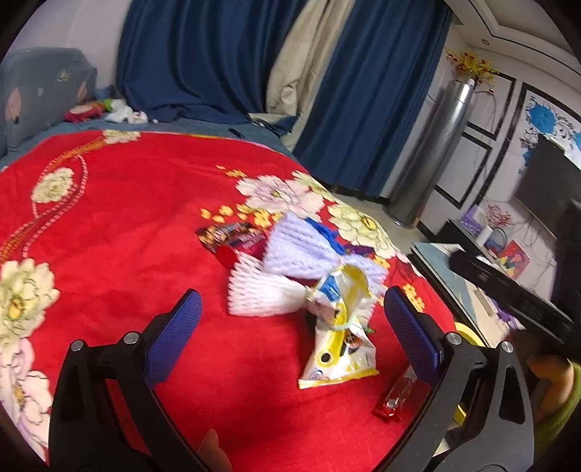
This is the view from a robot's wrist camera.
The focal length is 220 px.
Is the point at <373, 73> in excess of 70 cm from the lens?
Yes
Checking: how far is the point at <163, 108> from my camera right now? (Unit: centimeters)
102.8 cm
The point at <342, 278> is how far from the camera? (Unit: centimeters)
17.2 cm
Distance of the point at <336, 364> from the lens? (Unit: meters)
0.163 m
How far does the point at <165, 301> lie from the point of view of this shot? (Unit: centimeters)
17.2 cm
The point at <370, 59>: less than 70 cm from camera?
No
